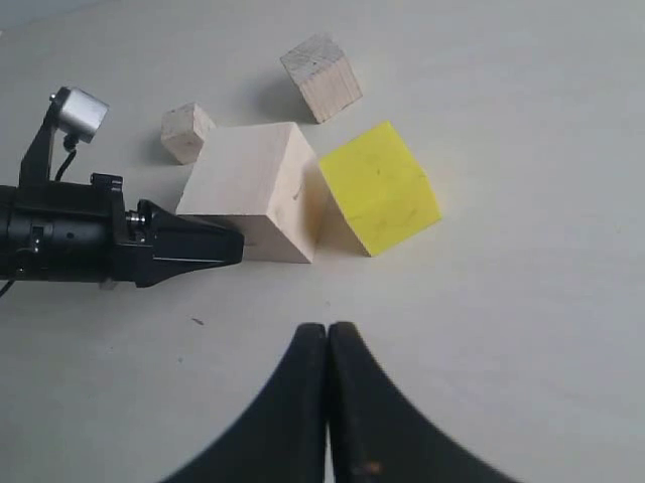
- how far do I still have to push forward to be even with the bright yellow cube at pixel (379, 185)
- 22.1 cm.
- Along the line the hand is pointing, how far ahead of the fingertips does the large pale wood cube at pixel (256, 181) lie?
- 24.1 cm.
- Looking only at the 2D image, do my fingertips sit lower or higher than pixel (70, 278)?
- Lower.
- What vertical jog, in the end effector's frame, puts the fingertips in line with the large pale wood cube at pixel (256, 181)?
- 2.2 cm down.
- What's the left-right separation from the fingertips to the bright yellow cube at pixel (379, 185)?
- 4.1 cm to the right.
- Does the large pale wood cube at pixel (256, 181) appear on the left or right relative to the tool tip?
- Left.
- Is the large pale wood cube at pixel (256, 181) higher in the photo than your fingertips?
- Yes.
